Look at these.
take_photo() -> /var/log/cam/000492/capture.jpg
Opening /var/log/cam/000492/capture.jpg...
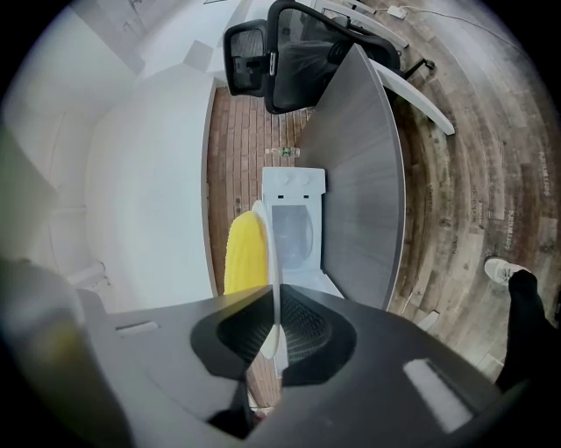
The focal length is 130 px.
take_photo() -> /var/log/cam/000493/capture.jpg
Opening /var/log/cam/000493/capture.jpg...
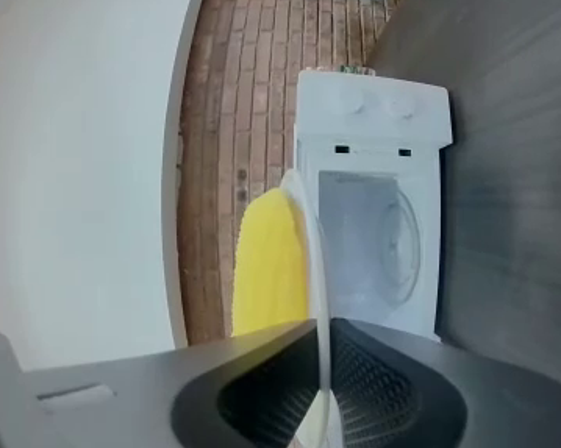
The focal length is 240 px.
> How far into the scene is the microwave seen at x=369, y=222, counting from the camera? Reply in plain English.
Maybe 54.0 cm.
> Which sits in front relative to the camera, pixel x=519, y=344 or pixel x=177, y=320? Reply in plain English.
Pixel x=519, y=344, I think.
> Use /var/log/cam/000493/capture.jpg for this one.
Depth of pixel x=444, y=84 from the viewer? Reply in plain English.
It's 29.6 cm away.
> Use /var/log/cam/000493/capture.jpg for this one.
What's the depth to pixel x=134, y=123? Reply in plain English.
Pixel x=134, y=123 sits about 69.2 cm away.
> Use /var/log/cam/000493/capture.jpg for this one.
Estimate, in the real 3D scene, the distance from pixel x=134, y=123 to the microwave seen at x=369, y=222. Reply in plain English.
My estimate is 77.0 cm.
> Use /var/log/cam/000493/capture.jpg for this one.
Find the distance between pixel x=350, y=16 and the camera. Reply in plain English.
About 72.4 cm from the camera.
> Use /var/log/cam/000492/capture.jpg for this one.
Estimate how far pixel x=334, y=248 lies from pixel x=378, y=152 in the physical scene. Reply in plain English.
Looks like 32.6 cm.
